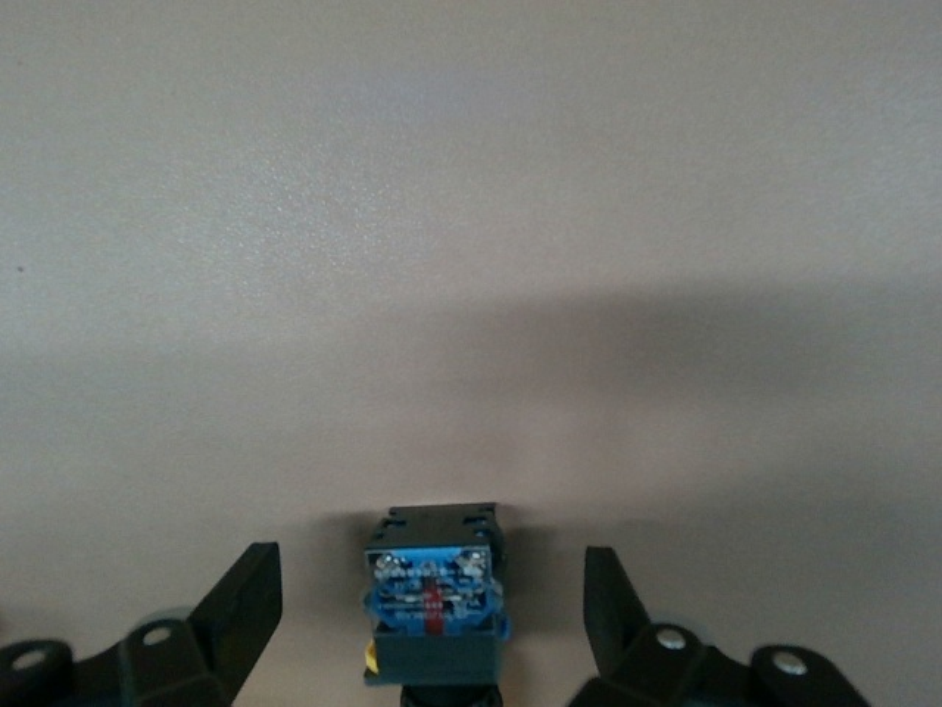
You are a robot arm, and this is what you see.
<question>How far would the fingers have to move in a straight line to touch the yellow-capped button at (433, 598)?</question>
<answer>Around 2.1 centimeters to the yellow-capped button at (433, 598).</answer>
